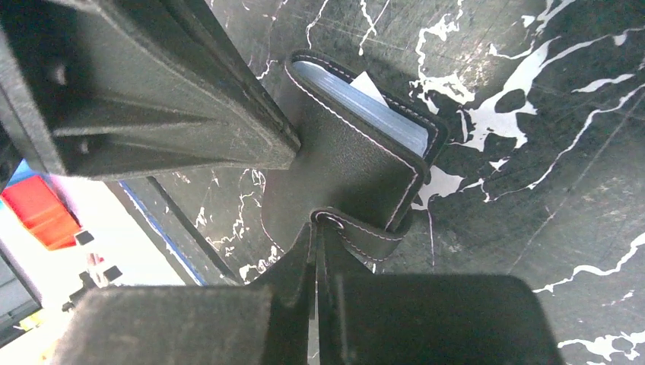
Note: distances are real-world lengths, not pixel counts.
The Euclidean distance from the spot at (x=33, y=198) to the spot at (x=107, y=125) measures 84.5 cm.
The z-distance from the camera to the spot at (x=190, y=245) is 36.9 cm.
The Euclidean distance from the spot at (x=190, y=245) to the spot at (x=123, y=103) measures 29.6 cm.
